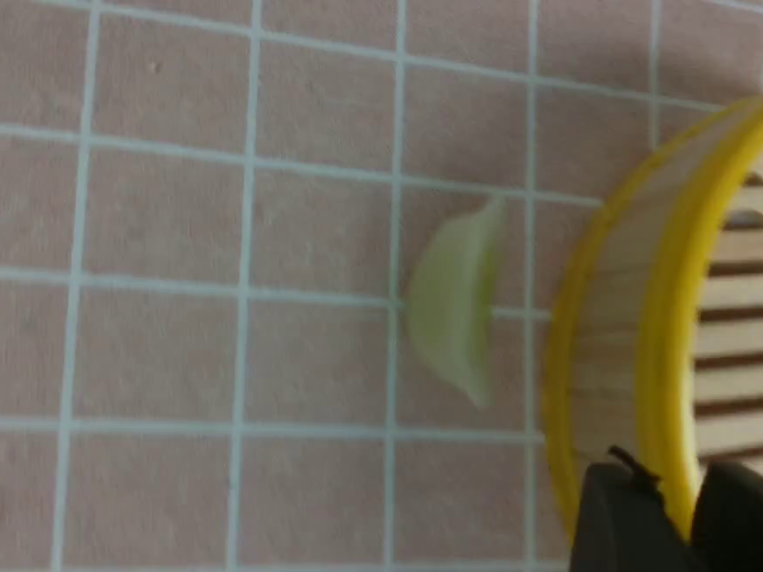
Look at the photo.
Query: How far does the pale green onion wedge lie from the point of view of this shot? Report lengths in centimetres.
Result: Approximately 26.1 centimeters.
